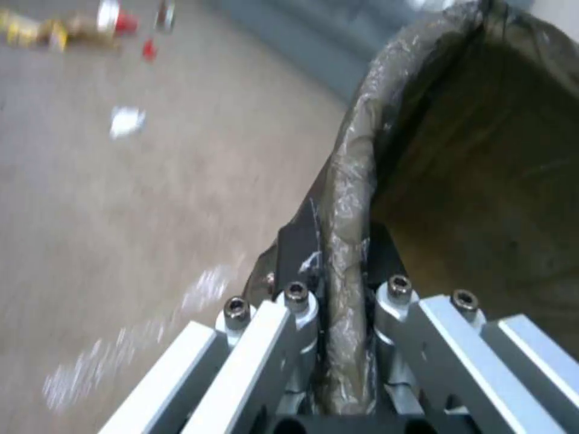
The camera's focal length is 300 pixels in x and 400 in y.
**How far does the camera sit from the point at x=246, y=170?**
It's roughly 29.9 inches from the lens.

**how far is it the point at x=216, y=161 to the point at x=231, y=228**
Close to 7.8 inches.

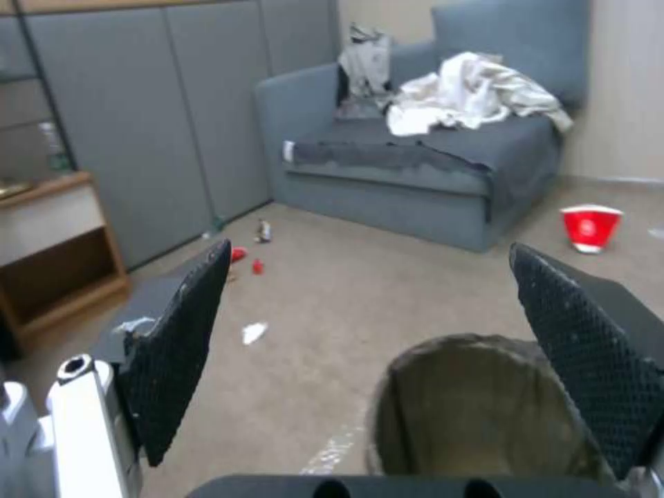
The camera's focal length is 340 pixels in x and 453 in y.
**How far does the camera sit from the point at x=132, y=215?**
It's roughly 67.0 inches from the lens.

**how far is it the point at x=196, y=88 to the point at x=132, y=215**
Close to 23.3 inches.

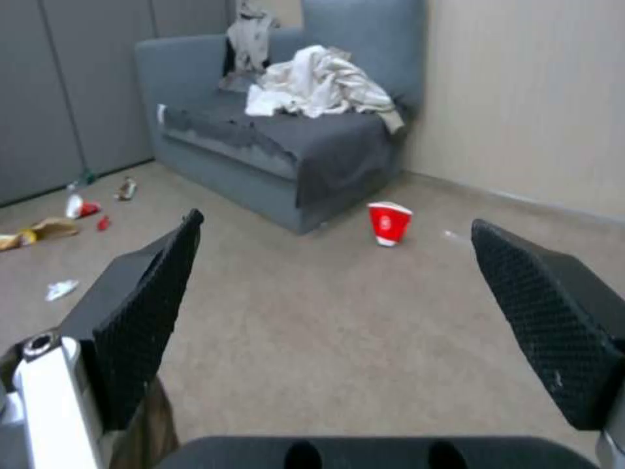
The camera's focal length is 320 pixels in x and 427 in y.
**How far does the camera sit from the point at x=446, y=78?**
It's roughly 54.7 inches from the lens.

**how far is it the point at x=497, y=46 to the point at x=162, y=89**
Close to 66.9 inches.

